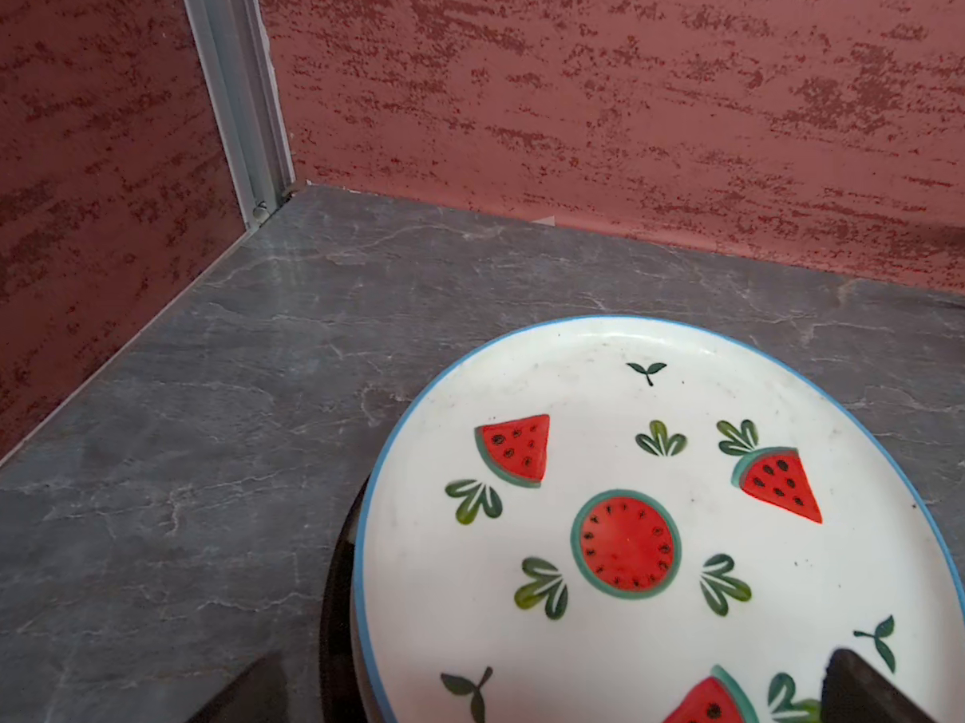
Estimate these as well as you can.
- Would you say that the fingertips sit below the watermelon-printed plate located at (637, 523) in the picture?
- Yes.
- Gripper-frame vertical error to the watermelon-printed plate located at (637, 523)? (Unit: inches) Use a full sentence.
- The TCP, moving up or down in the tool frame to center on the watermelon-printed plate located at (637, 523), needs to go 2.0 in down.
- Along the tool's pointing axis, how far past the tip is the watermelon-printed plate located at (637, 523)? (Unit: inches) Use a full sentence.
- The forward distance from the fingertips along the approach axis to the watermelon-printed plate located at (637, 523) is 3.7 in.
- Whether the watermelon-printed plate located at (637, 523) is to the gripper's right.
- yes
